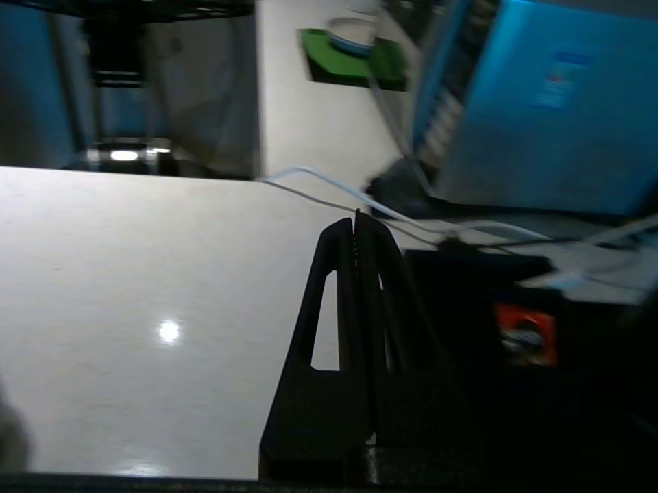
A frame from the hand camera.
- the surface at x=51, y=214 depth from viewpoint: 51.9 cm
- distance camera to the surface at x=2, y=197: 52.6 cm
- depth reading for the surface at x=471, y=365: 38.4 cm
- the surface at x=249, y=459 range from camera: 35.2 cm
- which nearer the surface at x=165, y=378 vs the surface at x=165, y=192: the surface at x=165, y=378
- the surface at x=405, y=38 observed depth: 75.4 cm
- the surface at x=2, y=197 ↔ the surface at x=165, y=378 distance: 33.8 cm
